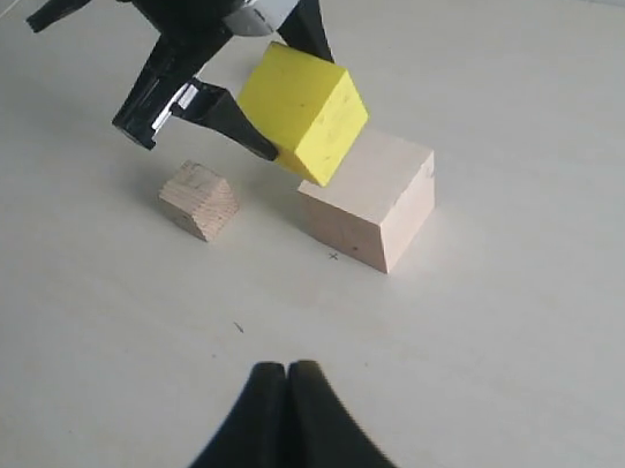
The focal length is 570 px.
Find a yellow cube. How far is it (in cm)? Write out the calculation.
Location: (302, 102)
Opposite edges: (250, 77), (353, 141)
Span in pixels = √((353 − 250)² + (141 − 77)²) = 121 px
Actual span ≈ 8.3 cm
Distance = focal length × actual span / span in pixels = 570 × 8.3 / 121 = 39.1 cm
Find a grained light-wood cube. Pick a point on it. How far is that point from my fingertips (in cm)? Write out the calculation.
Where the fingertips would meet: pixel (286, 406), depth ≈ 12.0 cm
Grained light-wood cube: pixel (197, 199), depth ≈ 52.3 cm
Ahead = object depth − fingertip depth = 52.3 − 12.0 = 40.3 cm
Right of the fingertips ≈ -7.7 cm
Down from the fingertips ≈ -7.7 cm
Total distance = √(ahead² + right² + down²) = √(40.3² + (-7.7)² + (-7.7)²) = 41.7 cm
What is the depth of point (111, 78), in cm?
72.5
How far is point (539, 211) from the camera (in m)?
0.491
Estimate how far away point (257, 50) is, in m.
0.689
